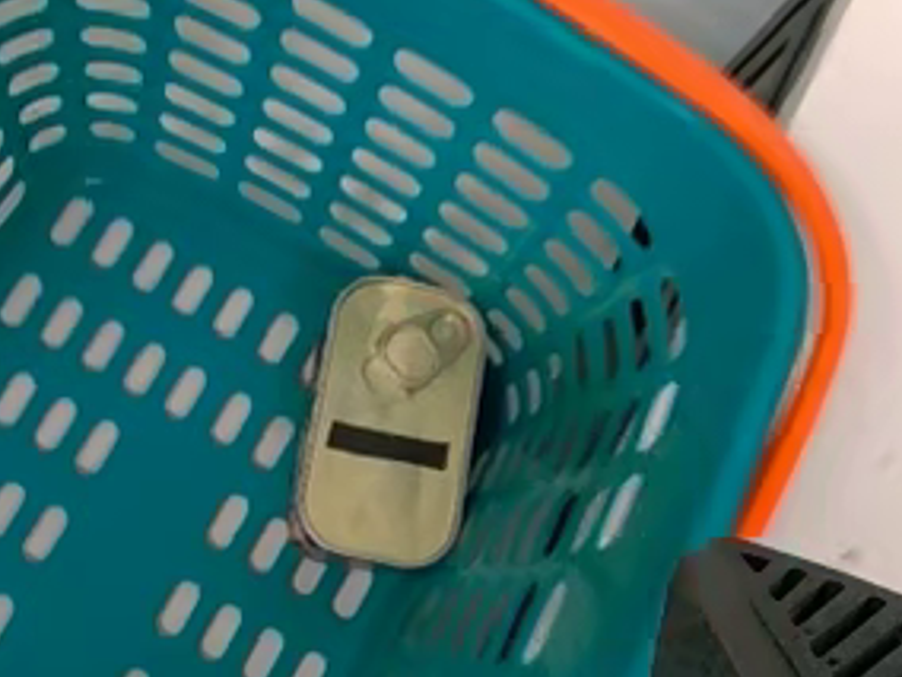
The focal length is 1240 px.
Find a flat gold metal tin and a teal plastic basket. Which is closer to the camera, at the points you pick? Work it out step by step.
Flat gold metal tin: at (392, 427), depth ≈ 43.3 cm
Teal plastic basket: at (725, 281), depth ≈ 32.3 cm
Compare the depths: 32.3 < 43.3
Answer: teal plastic basket
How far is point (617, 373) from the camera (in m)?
0.37
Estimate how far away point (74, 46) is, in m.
0.41
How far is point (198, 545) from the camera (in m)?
0.46
